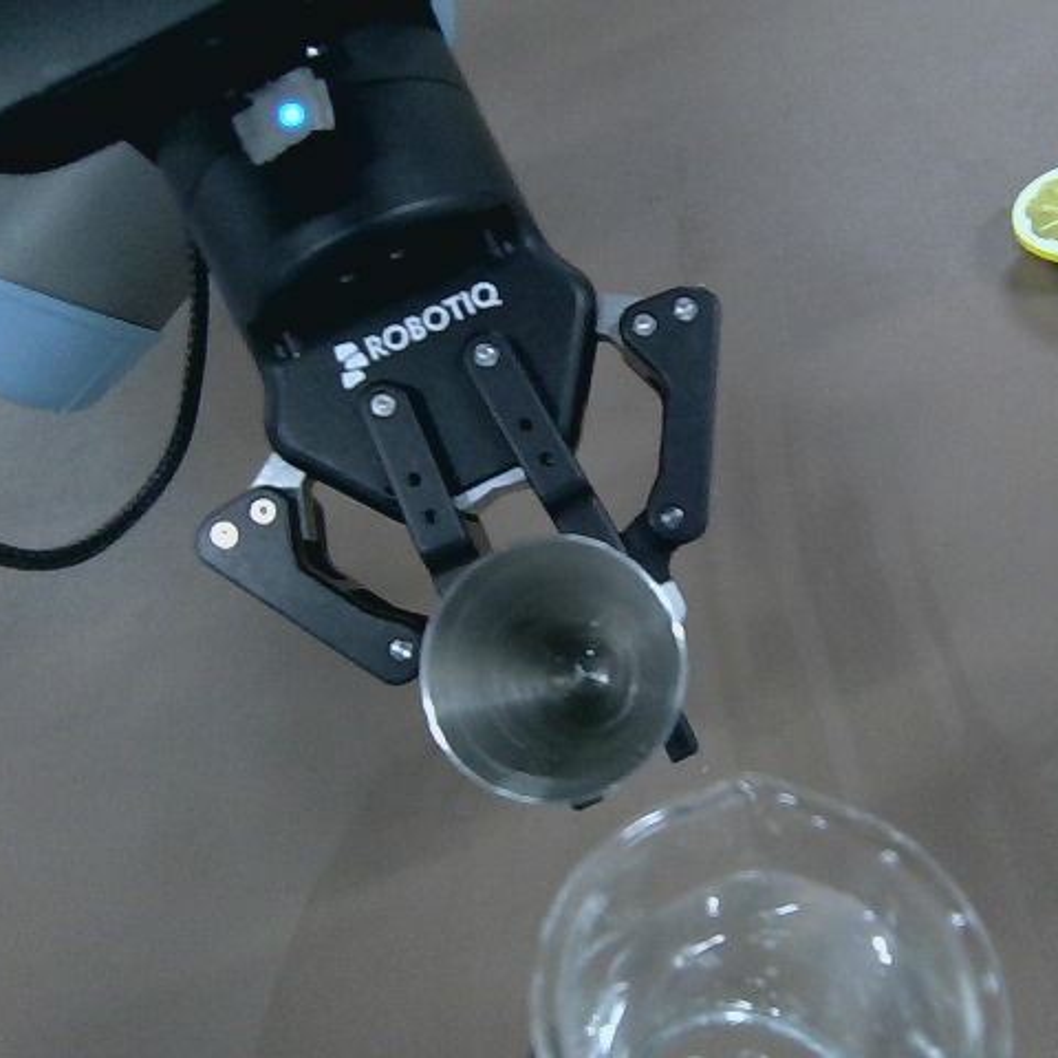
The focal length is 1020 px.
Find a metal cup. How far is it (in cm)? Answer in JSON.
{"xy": [556, 644], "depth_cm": 20.9}
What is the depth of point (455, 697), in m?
0.185
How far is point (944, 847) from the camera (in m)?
0.328
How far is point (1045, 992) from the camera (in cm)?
30.2
